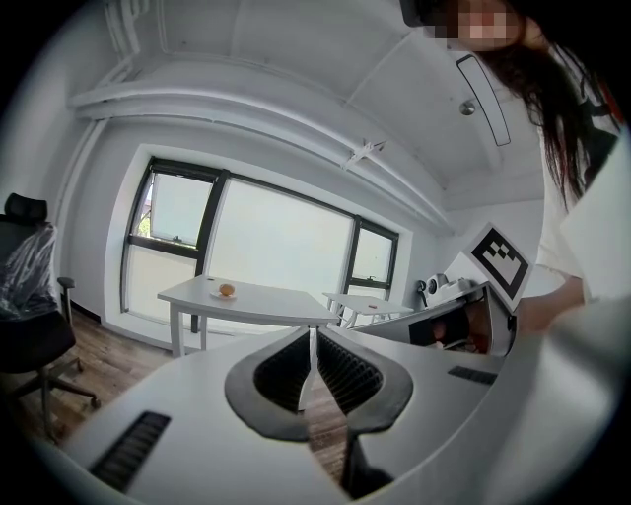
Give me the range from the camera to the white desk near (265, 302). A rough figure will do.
765 millimetres
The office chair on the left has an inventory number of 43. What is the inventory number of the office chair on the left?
The office chair's inventory number is 43.
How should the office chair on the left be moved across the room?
Hold it by the backrest or armrest and roll it slowly on its wheels, keeping the loose plastic wrap clear of them.
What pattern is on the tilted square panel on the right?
It has a blocky black-and-white pattern, like a printed marker, with a white border.
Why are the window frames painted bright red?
They aren't red; they're black.
